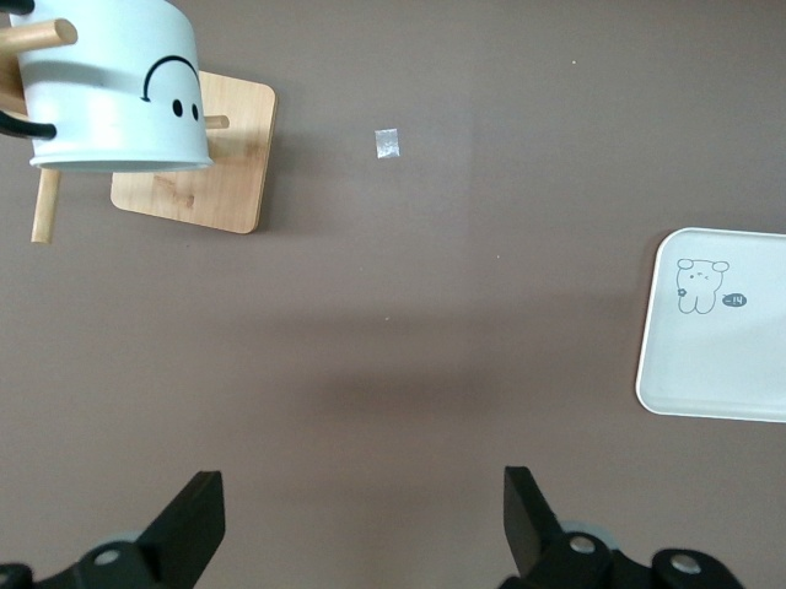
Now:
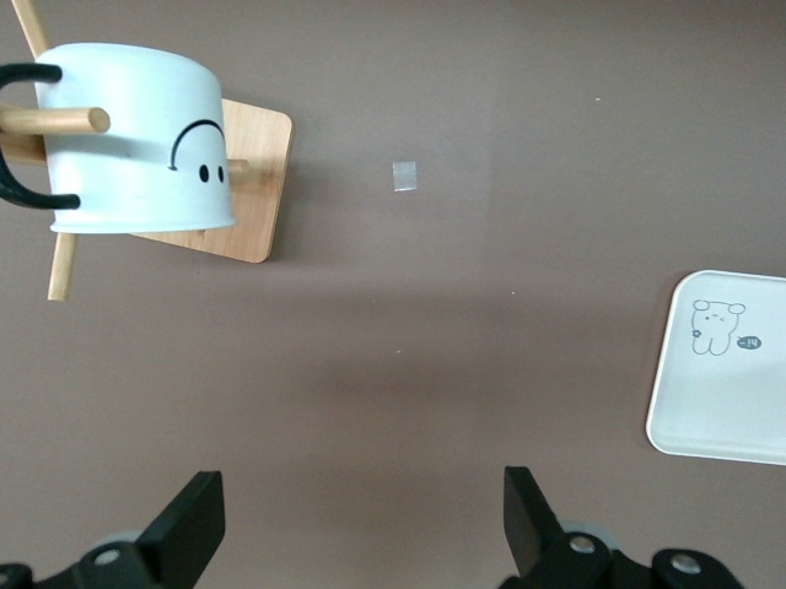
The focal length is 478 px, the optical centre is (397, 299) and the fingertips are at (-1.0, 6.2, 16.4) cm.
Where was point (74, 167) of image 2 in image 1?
[50, 97]
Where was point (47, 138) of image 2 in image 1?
[22, 66]
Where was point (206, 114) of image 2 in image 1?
[179, 51]
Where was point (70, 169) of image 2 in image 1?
[46, 99]
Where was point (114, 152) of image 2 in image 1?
[88, 81]
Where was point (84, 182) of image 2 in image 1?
[60, 111]
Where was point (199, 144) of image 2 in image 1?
[172, 79]
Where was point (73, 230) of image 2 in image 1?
[51, 159]
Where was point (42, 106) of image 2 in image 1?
[14, 27]
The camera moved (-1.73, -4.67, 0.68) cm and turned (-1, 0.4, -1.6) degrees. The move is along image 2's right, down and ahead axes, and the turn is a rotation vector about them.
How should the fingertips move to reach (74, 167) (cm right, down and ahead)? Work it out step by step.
Same point in image 1: (50, 97)
Lens distortion: small
With the camera's turn undone = (50, 97) rotated by (1, -0.4, 1.6) degrees = (48, 76)
Disparity in y = 76 - 167 = -91 px
Pixels from centre = 76 - 299 = -223 px
Depth = (focal length * move down - pixels from centre * move ahead) / disparity = (478 * (-4.67) - (-223) * 0.68) / (-91) = (-2232.26 - (-151.64)) / (-91) = -2080.62 / (-91) = 22.9 cm
Right of the camera: about -15.7 cm
Down from the camera: about -6.4 cm
From the fingertips = (right, down, depth) - fingertips = (-15.7, -6.4, 22.9) - (-1.0, 6.2, 16.4) = (-14.7, -12.6, 6.5) cm
Between the fingers? no
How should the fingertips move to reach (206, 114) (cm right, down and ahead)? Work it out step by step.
Same point in image 1: (179, 51)
Lens distortion: small
With the camera's turn undone = (179, 51) rotated by (1, -0.4, 1.6) degrees = (180, 33)
Disparity in y = 33 - 114 = -81 px
Pixels from centre = 33 - 299 = -266 px
Depth = (focal length * move down - pixels from centre * move ahead) / disparity = (478 * (-4.67) - (-266) * 0.68) / (-81) = (-2232.26 - (-180.88)) / (-81) = -2051.38 / (-81) = 25.3 cm
Right of the camera = (x - centre x) * depth / focal length = (206 - 397) * 25.3 / 478 = -10.1 cm
Down from the camera = (y - centre y) * depth / focal length = (114 - 299) * 25.3 / 478 = -9.8 cm
From the fingertips = (right, down, depth) - fingertips = (-10.1, -9.8, 25.3) - (-1.0, 6.2, 16.4) = (-9.1, -16.0, 8.9) cm
Between the fingers? no
